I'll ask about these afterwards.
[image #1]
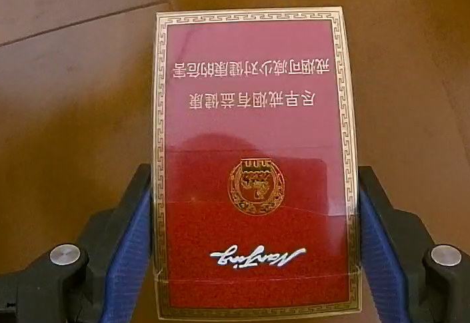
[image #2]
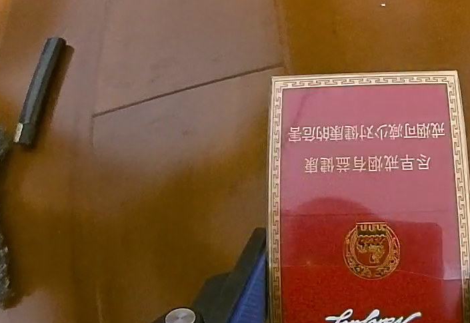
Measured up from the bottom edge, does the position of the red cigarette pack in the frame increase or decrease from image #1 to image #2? Decrease
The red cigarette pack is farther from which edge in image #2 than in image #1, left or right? Left
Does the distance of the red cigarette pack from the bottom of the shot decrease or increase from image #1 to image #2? Decrease
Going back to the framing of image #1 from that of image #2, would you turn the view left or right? Right
